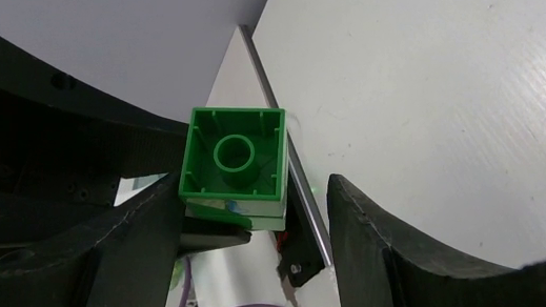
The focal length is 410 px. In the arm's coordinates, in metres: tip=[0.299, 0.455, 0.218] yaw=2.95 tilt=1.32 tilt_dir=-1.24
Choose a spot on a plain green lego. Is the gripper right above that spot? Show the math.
Plain green lego: pixel (235, 165)
Spot straight below the gripper: (255, 180)
Offset right in the picture: about 0.001 m
Offset up in the picture: about 0.005 m
Picture right, in the arm's axes = (cos(yaw), sin(yaw)) = (cos(2.95), sin(2.95)) = (-0.982, 0.190)
Picture up, in the arm's axes = (-sin(yaw), cos(yaw)) = (-0.190, -0.982)
Move = offset right * picture right + offset up * picture up = 0.001 * (-0.982, 0.190) + 0.005 * (-0.190, -0.982) = (-0.002, -0.005) m
Target = tip + move = (0.299, 0.455) + (-0.002, -0.005) = (0.297, 0.450) m
Length of the move = sqrt((-0.002)^2 + (-0.005)^2) = 0.005 m
Lined up (within 0.02 m)? 0.005 < 0.02, so yes
